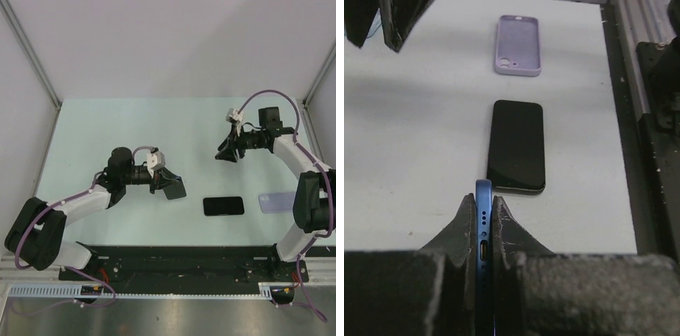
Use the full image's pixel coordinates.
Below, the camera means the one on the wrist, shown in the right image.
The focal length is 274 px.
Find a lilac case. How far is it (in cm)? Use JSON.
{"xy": [518, 45], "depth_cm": 46.9}
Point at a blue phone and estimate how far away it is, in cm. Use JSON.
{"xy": [483, 238], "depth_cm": 11.5}
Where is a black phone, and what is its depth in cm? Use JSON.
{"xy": [516, 143], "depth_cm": 35.5}
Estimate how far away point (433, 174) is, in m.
0.337
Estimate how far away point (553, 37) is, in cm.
49.2
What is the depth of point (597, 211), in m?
0.317
